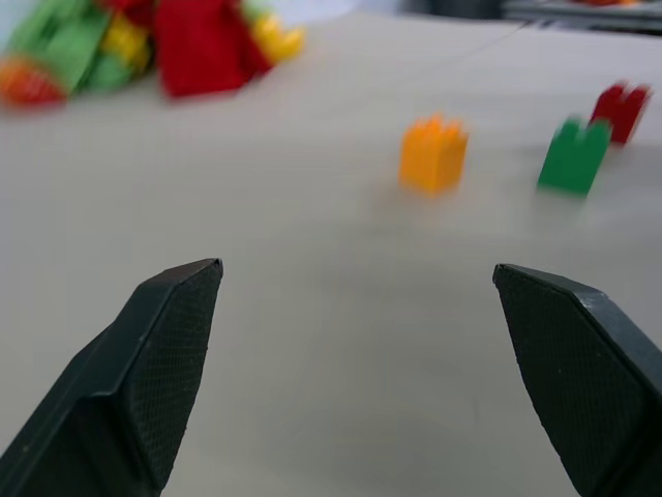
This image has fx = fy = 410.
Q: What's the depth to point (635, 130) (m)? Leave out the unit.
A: 0.336
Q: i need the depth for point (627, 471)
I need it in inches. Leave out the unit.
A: 2.4
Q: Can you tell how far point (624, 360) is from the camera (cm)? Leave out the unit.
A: 6.1
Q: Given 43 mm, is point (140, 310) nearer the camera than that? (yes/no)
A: No.
